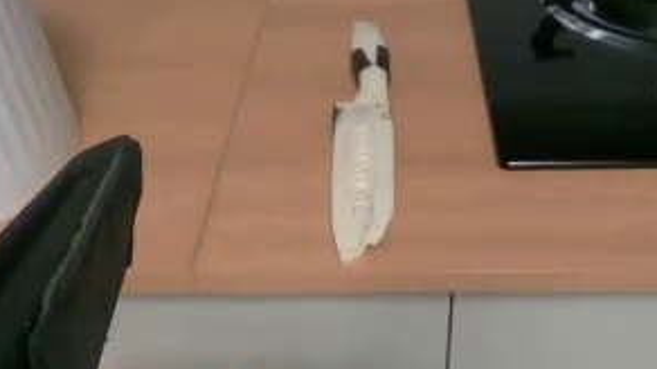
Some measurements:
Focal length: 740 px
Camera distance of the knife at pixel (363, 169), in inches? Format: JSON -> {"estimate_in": 19.9}
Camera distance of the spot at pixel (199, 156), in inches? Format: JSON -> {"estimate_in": 21.4}
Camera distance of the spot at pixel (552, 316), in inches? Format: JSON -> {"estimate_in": 20.2}
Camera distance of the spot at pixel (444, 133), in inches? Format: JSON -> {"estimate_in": 21.7}
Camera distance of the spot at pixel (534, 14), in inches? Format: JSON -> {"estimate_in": 26.9}
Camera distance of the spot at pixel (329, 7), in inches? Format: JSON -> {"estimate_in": 28.1}
